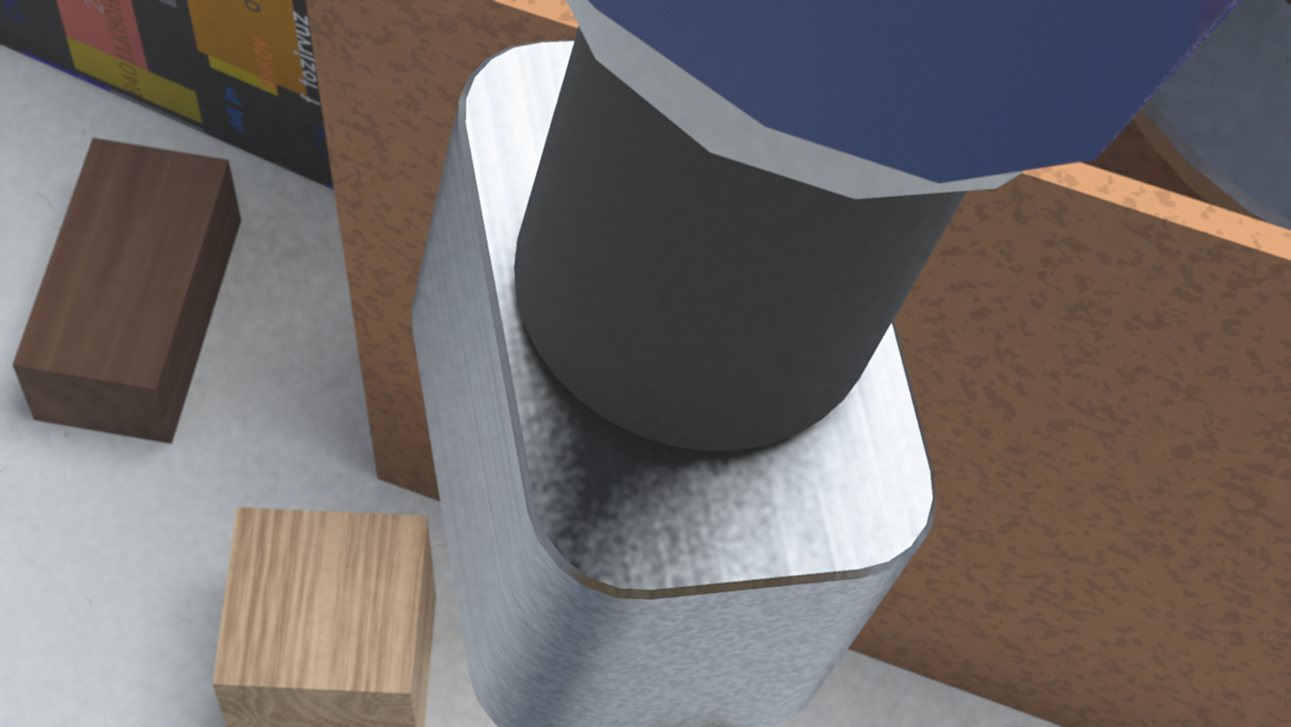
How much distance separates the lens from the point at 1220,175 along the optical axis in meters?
0.553

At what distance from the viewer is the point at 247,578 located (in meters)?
0.594

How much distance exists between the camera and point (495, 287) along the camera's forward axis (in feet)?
1.080

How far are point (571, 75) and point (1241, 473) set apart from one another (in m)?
0.254

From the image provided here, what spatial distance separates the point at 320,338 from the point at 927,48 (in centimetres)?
49.7

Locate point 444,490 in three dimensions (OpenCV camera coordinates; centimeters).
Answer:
(-3.0, 1.9, 37.2)

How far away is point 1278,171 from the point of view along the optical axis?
0.614 meters

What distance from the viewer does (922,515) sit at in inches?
12.81

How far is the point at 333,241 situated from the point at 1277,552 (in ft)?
0.945

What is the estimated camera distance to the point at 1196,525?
52.5cm

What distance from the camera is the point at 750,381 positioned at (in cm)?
30.4

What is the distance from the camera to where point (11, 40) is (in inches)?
28.36

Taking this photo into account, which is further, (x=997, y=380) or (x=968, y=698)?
(x=968, y=698)

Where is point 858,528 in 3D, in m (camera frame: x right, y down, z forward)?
(0.027, 0.021, 0.323)

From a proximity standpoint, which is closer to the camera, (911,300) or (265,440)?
(911,300)

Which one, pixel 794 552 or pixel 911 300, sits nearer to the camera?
pixel 794 552

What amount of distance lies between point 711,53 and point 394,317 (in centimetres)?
36.8
